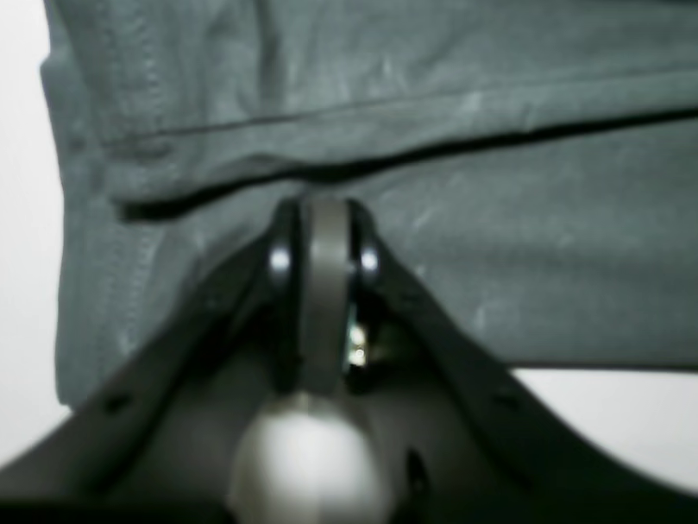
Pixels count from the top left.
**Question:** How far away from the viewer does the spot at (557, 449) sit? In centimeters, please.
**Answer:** 5.9 centimeters

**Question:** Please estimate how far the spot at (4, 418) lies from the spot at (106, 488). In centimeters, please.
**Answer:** 10.1 centimeters

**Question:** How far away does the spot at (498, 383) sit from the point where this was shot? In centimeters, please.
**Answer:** 6.9 centimeters

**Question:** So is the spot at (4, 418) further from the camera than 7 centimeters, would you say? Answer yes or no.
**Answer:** yes

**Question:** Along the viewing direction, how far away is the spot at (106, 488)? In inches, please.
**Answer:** 1.9 inches

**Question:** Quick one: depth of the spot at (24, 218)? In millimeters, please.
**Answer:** 117 millimeters

